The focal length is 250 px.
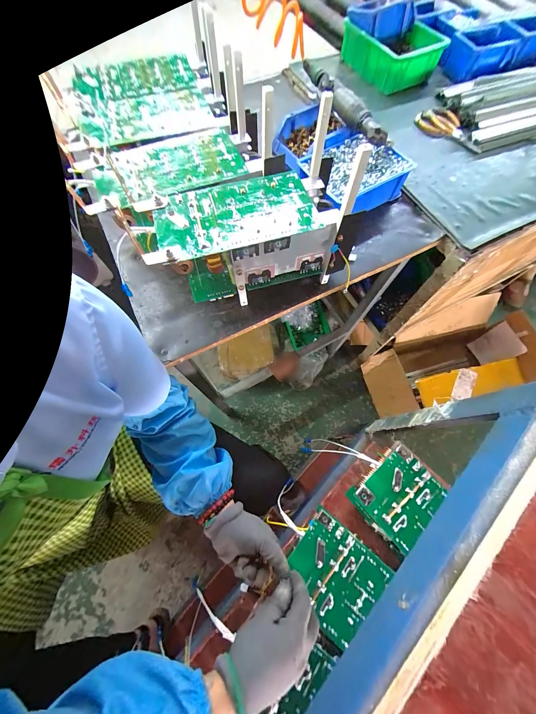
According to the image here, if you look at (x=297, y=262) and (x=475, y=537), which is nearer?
(x=475, y=537)

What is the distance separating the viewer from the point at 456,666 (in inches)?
5.83

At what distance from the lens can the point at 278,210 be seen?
354 millimetres

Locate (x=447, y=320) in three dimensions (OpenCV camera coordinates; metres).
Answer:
(0.743, -0.152, 1.033)

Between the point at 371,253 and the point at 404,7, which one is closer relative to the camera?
the point at 371,253

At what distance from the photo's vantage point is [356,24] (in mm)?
658

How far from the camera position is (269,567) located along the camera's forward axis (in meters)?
0.377

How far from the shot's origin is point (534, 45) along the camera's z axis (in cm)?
67.2

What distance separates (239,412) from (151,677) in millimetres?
871

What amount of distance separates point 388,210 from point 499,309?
1.320 m

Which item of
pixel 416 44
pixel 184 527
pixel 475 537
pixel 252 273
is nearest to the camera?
pixel 475 537

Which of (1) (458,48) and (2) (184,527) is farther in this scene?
(2) (184,527)

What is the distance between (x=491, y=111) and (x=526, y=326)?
2.540 feet

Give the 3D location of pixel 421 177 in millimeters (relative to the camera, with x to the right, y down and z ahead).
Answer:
(359, -421, 582)

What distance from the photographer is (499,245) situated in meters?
0.515

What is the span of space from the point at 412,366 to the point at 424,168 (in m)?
0.880

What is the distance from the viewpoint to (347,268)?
17.66 inches

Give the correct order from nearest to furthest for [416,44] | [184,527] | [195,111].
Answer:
[195,111], [416,44], [184,527]

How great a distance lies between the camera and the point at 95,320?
0.215 meters

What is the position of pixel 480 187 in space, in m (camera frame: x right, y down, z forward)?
(0.472, -0.378, 0.553)

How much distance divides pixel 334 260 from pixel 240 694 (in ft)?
1.786

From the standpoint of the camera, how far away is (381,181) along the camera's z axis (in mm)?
497

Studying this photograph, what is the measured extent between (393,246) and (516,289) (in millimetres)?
1258
